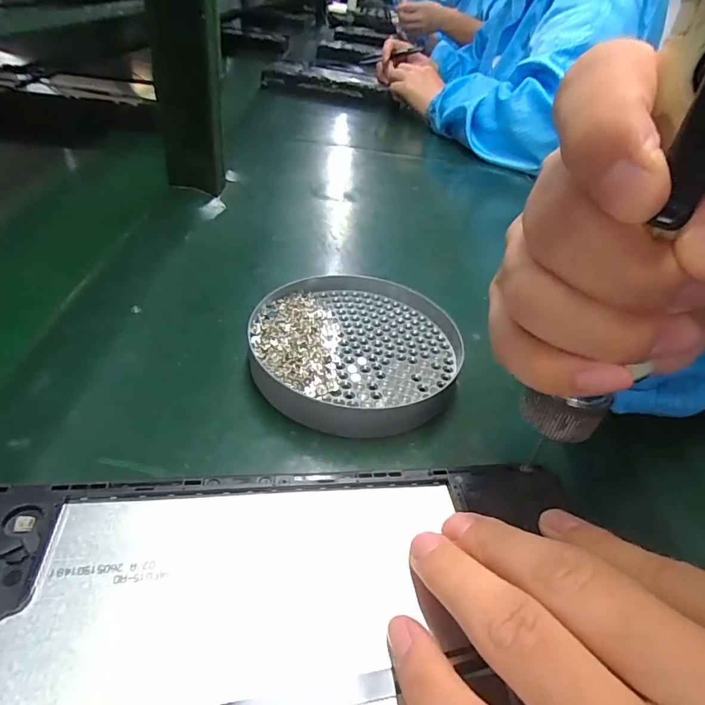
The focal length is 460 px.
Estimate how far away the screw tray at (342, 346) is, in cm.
24.8
